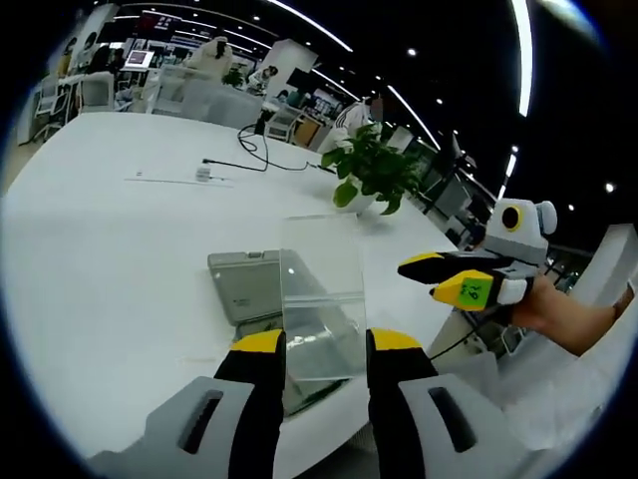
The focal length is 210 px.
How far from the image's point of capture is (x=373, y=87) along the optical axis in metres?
4.322

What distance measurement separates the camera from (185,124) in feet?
2.232

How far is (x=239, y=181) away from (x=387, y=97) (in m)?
5.513

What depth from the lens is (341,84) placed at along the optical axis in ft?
14.535

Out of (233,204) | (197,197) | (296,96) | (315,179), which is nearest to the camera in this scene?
(197,197)

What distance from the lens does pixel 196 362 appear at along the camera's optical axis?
180mm

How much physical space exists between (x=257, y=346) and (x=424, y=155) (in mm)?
5908

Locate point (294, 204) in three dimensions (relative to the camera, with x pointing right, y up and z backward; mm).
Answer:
(-85, 101, -602)

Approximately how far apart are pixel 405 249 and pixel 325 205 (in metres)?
0.366

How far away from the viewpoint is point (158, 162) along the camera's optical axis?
399 millimetres

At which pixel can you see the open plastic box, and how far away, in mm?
[239, 284], 273 mm

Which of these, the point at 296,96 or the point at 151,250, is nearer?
the point at 151,250

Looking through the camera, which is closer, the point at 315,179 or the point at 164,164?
the point at 164,164

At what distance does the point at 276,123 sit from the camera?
2.537 meters

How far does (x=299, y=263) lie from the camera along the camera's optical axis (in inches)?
5.47

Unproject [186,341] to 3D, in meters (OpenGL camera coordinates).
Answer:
(-0.165, -0.124, -0.191)

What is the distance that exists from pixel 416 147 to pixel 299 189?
17.811ft

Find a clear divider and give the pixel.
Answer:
(321,288)

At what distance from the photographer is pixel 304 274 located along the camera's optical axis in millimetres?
137
